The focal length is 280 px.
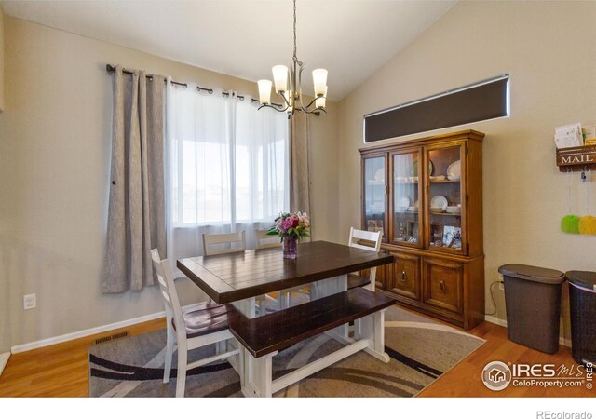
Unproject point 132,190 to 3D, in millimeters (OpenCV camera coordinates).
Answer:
(-1505, -174, 2568)

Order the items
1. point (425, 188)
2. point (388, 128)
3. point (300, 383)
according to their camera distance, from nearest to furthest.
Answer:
point (300, 383), point (425, 188), point (388, 128)

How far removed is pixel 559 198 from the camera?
93.4 inches

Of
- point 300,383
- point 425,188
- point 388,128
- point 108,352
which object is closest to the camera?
point 300,383

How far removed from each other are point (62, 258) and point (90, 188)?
0.64 meters

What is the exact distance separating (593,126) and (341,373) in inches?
106

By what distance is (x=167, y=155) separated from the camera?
2.84 m

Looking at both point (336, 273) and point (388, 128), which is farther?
point (388, 128)

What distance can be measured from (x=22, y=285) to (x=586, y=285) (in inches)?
168

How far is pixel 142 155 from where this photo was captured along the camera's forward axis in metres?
2.62

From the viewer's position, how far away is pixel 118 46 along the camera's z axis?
2.62m

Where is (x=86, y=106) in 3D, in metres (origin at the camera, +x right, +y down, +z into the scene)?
(-1.87, -0.91, 2.49)

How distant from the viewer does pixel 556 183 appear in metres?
2.38

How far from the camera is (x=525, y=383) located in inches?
73.8

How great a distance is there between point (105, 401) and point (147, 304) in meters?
1.62

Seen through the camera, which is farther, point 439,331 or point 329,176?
point 329,176

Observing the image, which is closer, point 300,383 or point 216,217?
point 300,383

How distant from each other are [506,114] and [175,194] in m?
3.32

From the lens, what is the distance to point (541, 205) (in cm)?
247

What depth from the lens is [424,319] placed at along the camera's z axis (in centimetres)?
282

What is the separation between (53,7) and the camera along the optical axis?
220 cm

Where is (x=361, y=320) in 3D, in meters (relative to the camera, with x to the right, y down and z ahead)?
(0.52, 0.90, 2.29)

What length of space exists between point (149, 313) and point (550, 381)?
335cm
